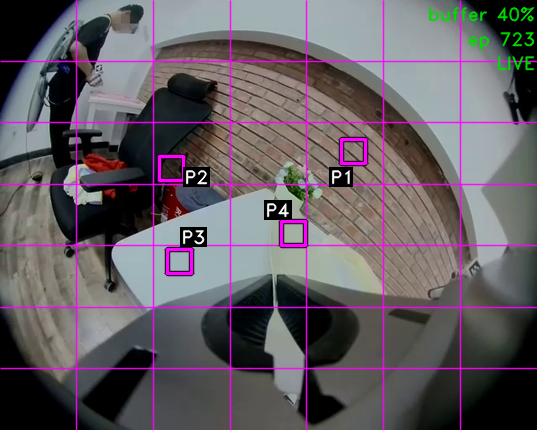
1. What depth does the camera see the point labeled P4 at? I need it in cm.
About 38.9 centimetres
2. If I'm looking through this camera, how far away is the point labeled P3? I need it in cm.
About 14.5 centimetres
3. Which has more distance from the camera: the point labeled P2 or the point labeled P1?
The point labeled P2
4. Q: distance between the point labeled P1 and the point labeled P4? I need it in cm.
About 47.0 centimetres
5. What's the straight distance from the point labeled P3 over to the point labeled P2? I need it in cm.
About 99.2 centimetres
